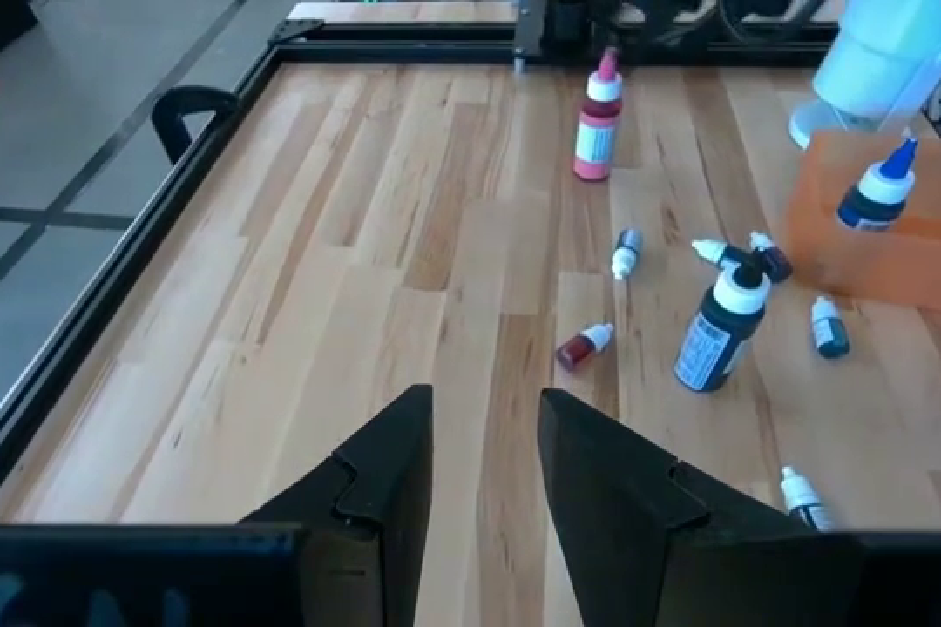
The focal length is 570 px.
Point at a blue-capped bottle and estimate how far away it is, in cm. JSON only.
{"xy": [872, 206], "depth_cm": 37.1}
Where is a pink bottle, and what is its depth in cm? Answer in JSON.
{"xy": [602, 107], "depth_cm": 47.4}
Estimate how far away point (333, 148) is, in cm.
59.3
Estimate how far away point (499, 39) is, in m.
0.700
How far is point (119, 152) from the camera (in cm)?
207.1
